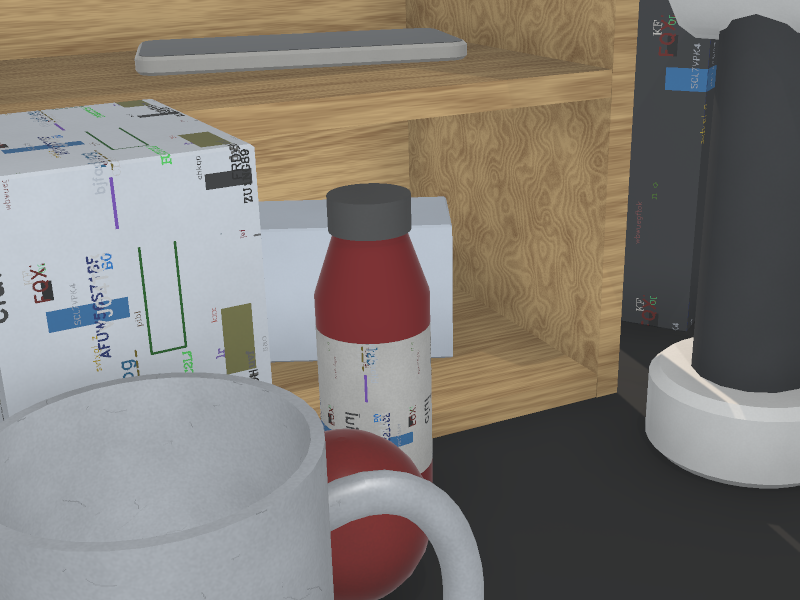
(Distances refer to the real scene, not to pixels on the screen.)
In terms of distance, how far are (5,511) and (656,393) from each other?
270 millimetres

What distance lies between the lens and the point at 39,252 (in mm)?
232

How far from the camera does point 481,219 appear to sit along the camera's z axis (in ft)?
1.787

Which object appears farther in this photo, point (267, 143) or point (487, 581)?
point (267, 143)

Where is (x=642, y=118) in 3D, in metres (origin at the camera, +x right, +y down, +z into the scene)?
(0.124, -0.093, 0.518)

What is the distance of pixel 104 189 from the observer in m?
0.235

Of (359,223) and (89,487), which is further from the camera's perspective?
(359,223)

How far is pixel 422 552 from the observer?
324mm

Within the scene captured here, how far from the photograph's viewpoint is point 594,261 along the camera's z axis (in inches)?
17.95

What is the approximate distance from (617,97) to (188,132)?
0.221 metres

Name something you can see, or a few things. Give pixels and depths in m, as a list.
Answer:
- phone [296, 51]: 0.443 m

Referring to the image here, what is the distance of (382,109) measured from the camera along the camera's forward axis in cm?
38.1

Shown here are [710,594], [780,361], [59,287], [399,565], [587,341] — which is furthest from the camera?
[587,341]

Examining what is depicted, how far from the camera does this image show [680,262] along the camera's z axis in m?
0.533

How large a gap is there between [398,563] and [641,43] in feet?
1.020

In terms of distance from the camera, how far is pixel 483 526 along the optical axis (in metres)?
0.375

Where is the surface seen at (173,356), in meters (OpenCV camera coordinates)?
(-0.057, 0.014, 0.256)
